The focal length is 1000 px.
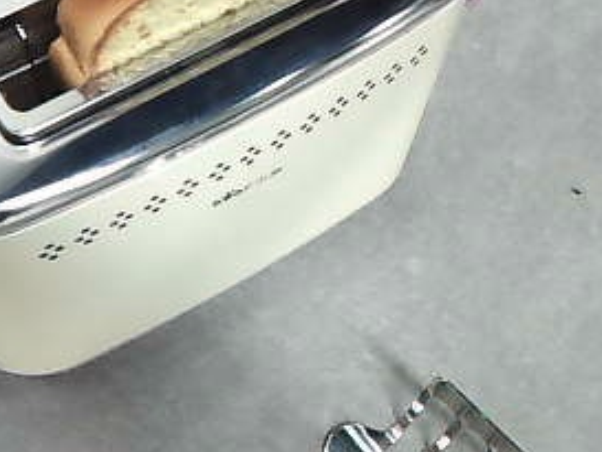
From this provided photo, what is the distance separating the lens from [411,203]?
52.9 centimetres

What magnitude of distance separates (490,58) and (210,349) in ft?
0.76

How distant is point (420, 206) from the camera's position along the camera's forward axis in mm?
528

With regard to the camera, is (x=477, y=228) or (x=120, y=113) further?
(x=477, y=228)

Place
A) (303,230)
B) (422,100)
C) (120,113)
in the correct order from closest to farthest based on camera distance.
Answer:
(120,113), (422,100), (303,230)

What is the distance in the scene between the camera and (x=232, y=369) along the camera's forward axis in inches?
18.96

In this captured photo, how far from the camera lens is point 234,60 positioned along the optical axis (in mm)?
340

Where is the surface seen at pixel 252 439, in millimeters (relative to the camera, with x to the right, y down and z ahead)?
(-23, 101, 468)

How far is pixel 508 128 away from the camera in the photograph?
0.55m

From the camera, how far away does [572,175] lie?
0.54 m

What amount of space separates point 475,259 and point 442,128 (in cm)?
7.7

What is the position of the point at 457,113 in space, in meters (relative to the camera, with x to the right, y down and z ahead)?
(0.085, -0.061, 0.554)

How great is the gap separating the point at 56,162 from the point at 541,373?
11.10 inches

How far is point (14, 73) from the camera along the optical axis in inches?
13.58

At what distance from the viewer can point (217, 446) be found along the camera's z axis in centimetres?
46.5

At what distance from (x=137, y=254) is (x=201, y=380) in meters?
0.12

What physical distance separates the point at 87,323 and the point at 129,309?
0.02m

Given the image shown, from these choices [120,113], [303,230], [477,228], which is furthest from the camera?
[477,228]

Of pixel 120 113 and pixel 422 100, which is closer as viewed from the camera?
pixel 120 113

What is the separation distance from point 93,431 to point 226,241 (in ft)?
0.39

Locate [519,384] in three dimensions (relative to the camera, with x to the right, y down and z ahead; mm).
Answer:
(108, 79, 492)

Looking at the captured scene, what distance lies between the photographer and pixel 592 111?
0.56m

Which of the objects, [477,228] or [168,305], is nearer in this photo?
[168,305]
